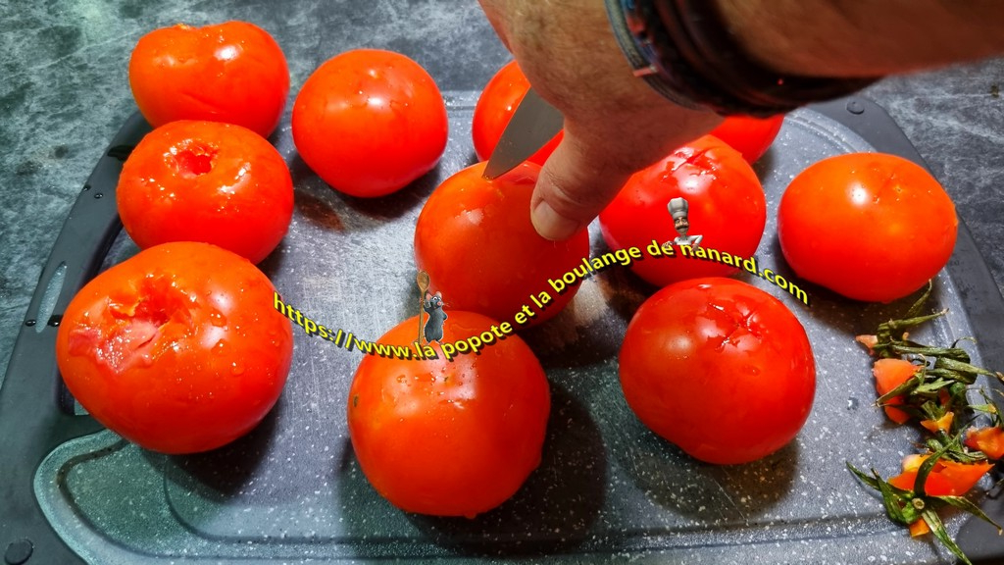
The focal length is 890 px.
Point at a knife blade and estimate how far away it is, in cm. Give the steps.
Location: (525, 133)
Edge pixels: (487, 178), (549, 104)
Span in the image = sqrt((549 - 487)^2 + (178 - 104)^2) = 97 px
True span ≈ 3.8 cm
Distance = focal length * true span / span in the image = 890 * 3.8 / 97 = 34.9 cm
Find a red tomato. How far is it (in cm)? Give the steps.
Location: (176, 347)
Edge pixels: (56, 353), (291, 343)
Span in the image = sqrt((291 - 56)^2 + (353 - 343)^2) = 235 px
True span ≈ 8.5 cm
Distance = focal length * true span / span in the image = 890 * 8.5 / 235 = 32.2 cm
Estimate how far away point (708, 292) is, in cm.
33.8
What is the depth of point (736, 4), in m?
0.193
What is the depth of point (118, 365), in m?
0.313
